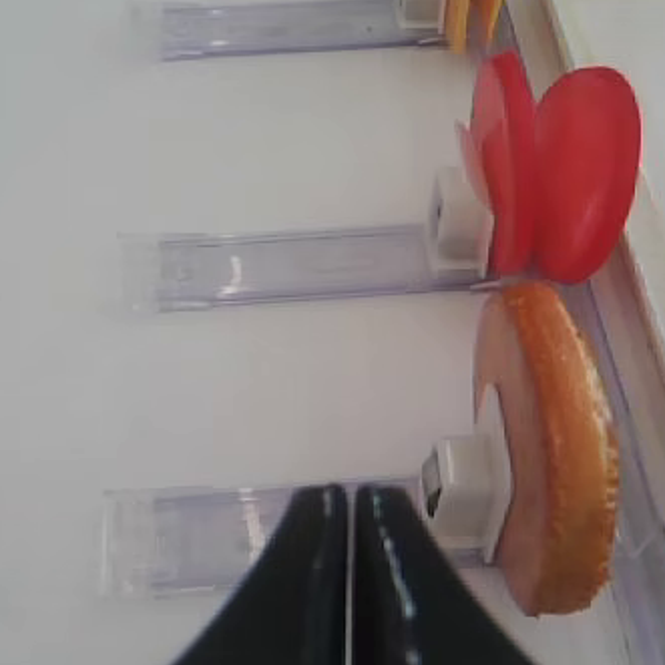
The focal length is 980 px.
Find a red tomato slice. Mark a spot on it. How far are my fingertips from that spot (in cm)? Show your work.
Where the fingertips would meet: at (352, 528), depth: about 12.1 cm
Red tomato slice: at (589, 117), depth: about 34.2 cm
Ahead = object depth - fingertip depth = 34.2 - 12.1 = 22.1 cm
Right of the fingertips: about 8.4 cm
Down from the fingertips: about -9.2 cm
Total distance = sqrt(ahead^2 + right^2 + down^2) = sqrt(22.1^2 + 8.4^2 + (-9.2)^2) = 25.4 cm
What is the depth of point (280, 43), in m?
0.474
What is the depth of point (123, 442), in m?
0.348
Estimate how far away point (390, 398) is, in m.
0.361
